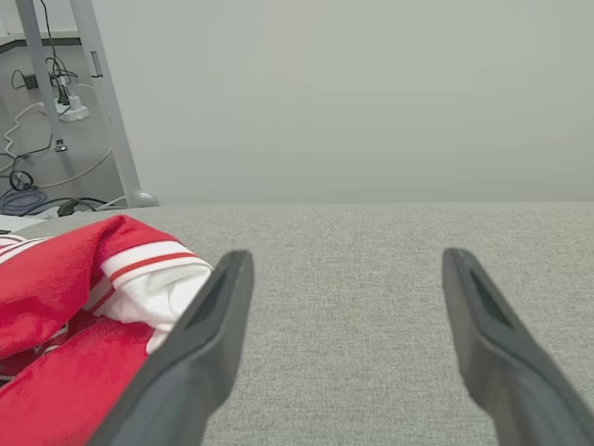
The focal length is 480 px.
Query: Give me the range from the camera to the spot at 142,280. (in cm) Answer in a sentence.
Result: The depth is 27.5 centimeters.
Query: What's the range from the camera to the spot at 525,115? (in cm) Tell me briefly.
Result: Depth: 62.9 centimeters.
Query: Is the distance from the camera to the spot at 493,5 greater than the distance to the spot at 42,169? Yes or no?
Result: No.
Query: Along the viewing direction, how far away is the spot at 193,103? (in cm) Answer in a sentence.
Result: The spot at 193,103 sits about 67.8 centimeters away.
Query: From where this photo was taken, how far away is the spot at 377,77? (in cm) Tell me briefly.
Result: Approximately 62.7 centimeters.
